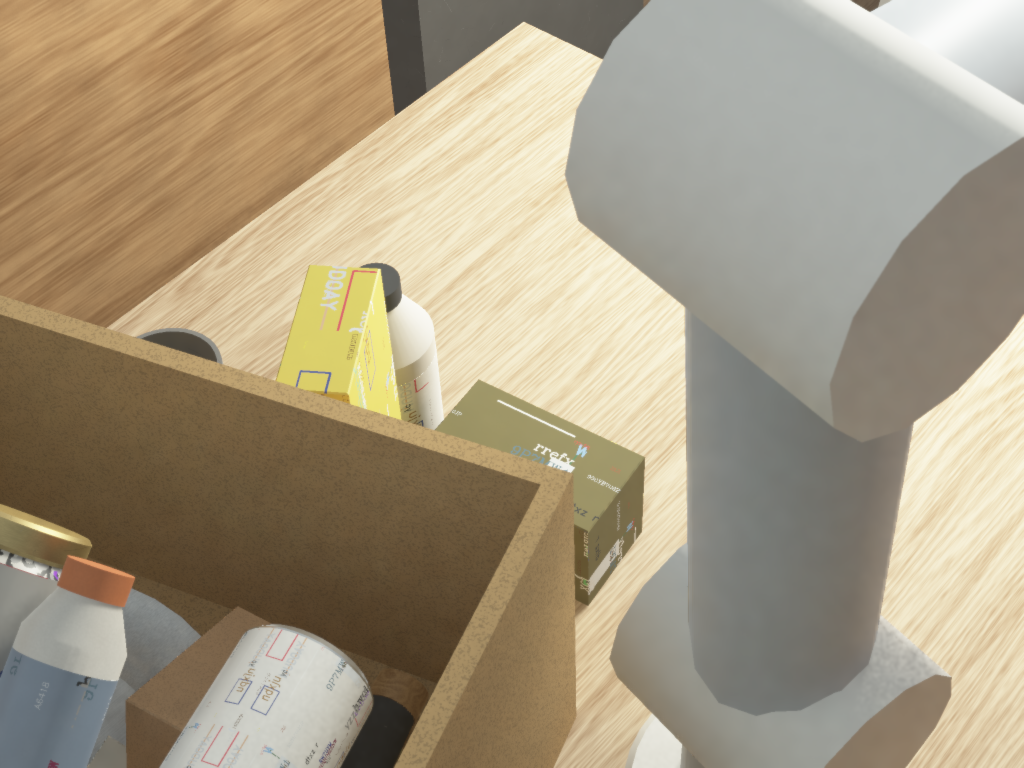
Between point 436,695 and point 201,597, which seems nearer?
point 436,695

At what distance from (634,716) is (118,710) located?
280 mm

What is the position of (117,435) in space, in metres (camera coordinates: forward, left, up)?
(0.830, 0.209, -0.027)

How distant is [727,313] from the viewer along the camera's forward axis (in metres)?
0.456

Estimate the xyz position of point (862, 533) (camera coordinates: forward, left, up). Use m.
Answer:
(0.564, -0.126, -0.054)

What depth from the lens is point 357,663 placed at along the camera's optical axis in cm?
89.8

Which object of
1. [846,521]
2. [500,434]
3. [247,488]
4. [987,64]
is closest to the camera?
[987,64]

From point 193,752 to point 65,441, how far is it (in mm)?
276

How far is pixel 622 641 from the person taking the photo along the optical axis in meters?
0.718

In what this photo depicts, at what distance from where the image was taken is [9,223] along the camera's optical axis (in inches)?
48.07

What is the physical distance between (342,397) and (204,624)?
0.742ft

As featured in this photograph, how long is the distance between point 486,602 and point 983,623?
373 millimetres

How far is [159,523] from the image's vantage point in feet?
2.900

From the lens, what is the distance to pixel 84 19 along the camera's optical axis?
118.1cm

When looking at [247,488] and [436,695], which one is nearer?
[436,695]

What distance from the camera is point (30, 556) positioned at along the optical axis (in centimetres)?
67.9

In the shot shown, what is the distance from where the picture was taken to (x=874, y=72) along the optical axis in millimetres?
435

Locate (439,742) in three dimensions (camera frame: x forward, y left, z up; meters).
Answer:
(0.624, 0.029, -0.143)

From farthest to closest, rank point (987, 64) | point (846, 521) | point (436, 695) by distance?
point (436, 695)
point (846, 521)
point (987, 64)

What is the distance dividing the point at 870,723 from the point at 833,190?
0.310 meters

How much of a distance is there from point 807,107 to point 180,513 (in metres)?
0.529

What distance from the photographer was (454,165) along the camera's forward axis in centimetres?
118.7

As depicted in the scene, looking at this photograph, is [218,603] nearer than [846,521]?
No
